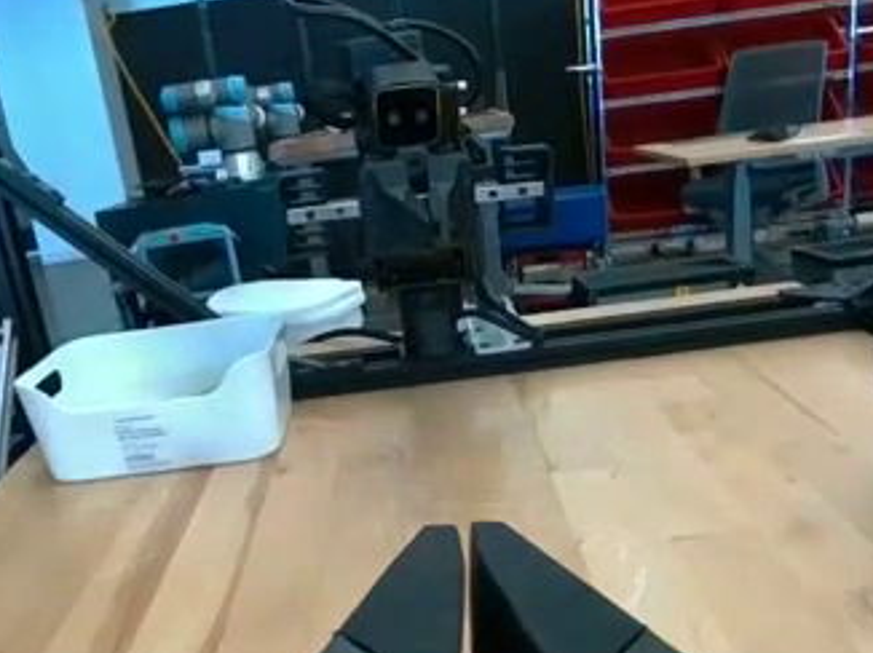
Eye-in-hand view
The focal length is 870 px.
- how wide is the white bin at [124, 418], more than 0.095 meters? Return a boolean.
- True
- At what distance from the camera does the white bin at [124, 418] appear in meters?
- Approximately 0.634 meters
